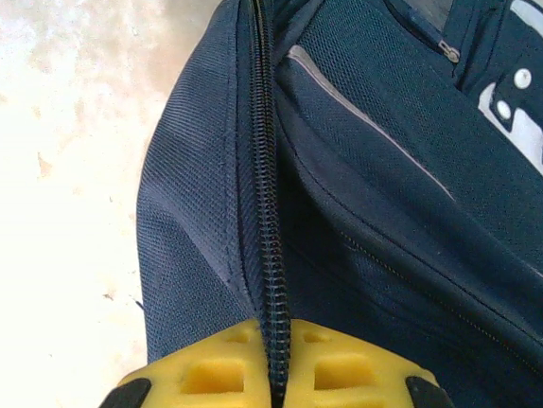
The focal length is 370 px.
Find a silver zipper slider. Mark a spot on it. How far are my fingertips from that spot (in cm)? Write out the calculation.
Where the fingertips would meet: pixel (270, 338), depth ≈ 9.3 cm
Silver zipper slider: pixel (451, 52), depth ≈ 26.5 cm
Forward = object depth - fingertip depth = 26.5 - 9.3 = 17.2 cm
Right of the fingertips ≈ 13.1 cm
Down from the fingertips ≈ -14.0 cm
Straight-line distance = √(forward² + right² + down²) = √(17.2² + 13.1² + (-14.0)²) = 25.8 cm
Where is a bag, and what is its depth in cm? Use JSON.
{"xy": [403, 97], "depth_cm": 19.6}
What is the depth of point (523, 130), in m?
0.270
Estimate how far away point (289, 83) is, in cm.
17.2
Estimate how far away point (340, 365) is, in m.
0.071
